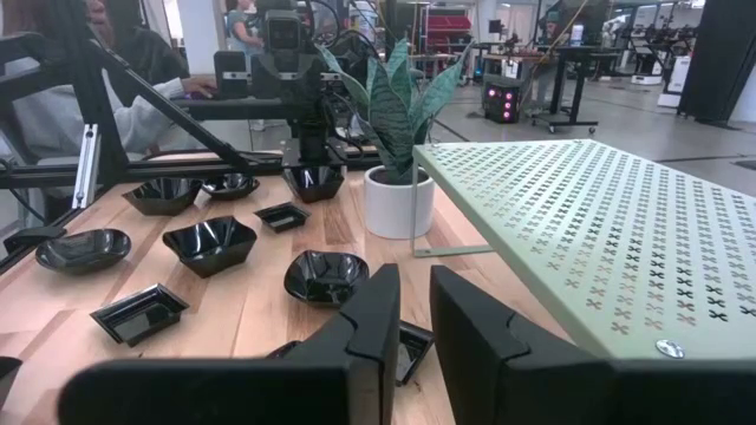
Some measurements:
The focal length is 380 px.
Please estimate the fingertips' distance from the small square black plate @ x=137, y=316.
347 millimetres.
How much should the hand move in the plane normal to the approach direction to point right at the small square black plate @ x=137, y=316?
235 millimetres left and 155 millimetres down.
